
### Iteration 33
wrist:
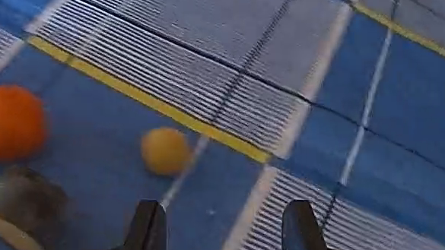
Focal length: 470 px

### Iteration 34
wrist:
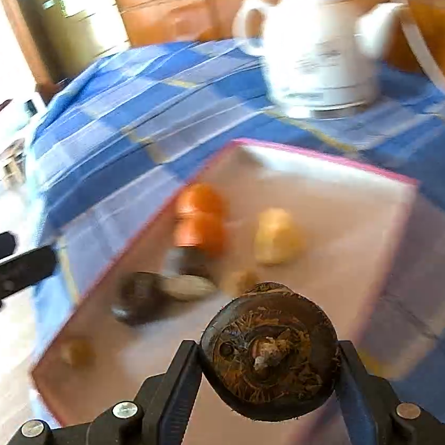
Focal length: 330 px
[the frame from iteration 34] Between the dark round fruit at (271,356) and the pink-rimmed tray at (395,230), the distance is 16 centimetres.
